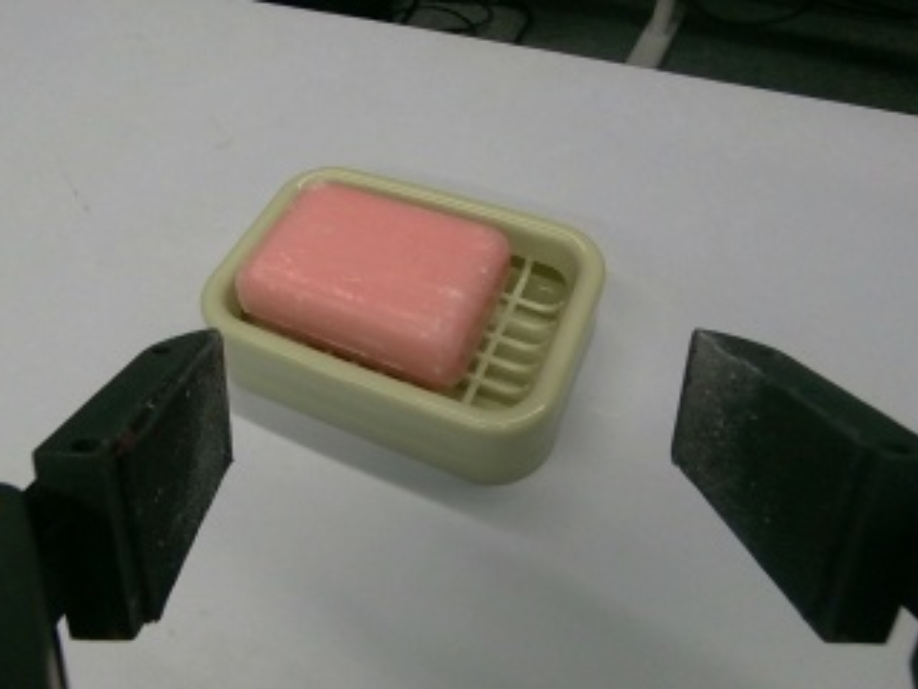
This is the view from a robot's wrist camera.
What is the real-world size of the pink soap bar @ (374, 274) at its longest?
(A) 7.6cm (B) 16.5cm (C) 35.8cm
A
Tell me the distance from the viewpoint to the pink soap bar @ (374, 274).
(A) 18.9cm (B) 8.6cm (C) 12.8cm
A
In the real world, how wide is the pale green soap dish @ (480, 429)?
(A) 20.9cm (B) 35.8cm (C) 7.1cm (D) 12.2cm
D
